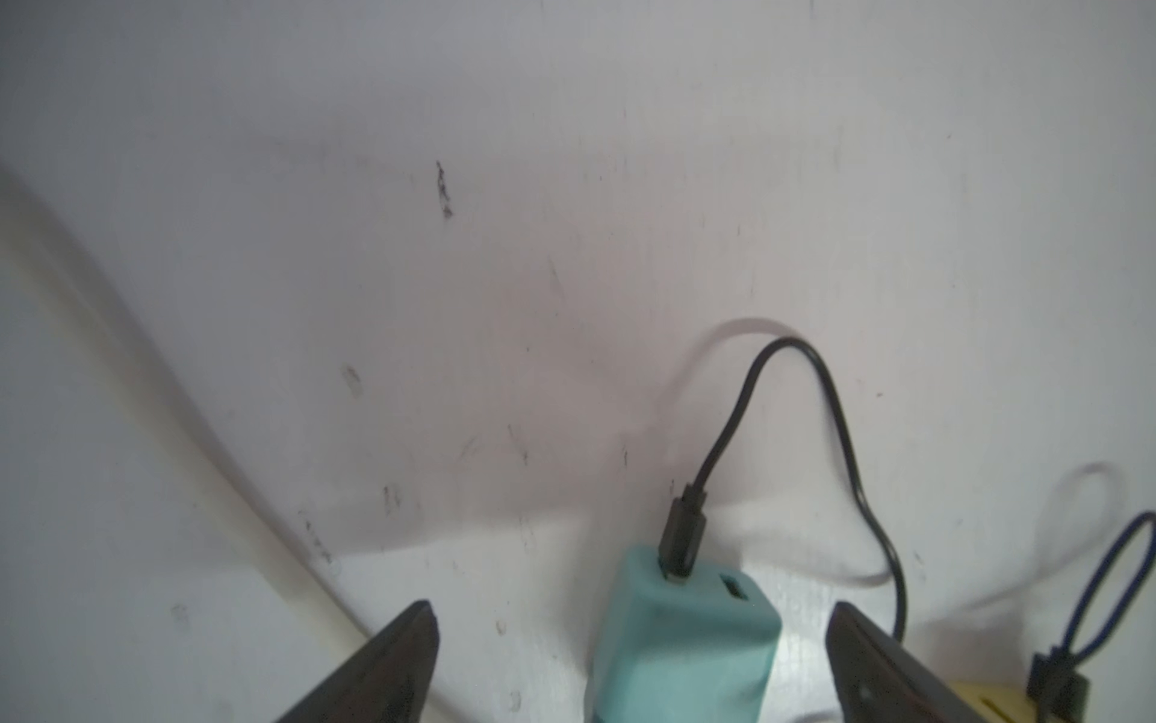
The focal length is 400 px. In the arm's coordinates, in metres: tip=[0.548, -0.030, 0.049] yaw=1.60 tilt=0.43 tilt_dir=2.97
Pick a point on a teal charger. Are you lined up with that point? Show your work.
Teal charger: at (681, 646)
Spot straight below the gripper: (592, 549)
Offset right in the image ≈ 0.020 m
Offset up in the image ≈ -0.011 m
Image right, in the arm's axes = (cos(yaw), sin(yaw)) = (cos(1.60), sin(1.60)) = (-0.029, 1.000)
Image up, in the arm's axes = (-sin(yaw), cos(yaw)) = (-1.000, -0.029)
Move = offset right × image right + offset up × image up = 0.020 × (-0.029, 1.000) + (-0.011) × (-1.000, -0.029) = (0.010, 0.020) m
Target = tip + move = (0.548, -0.030) + (0.010, 0.020) = (0.558, -0.010) m
Length of the move = √(0.010² + 0.020²) = 0.022 m
Lined up (within 0.02 m)? 0.022 ≥ 0.02, so no
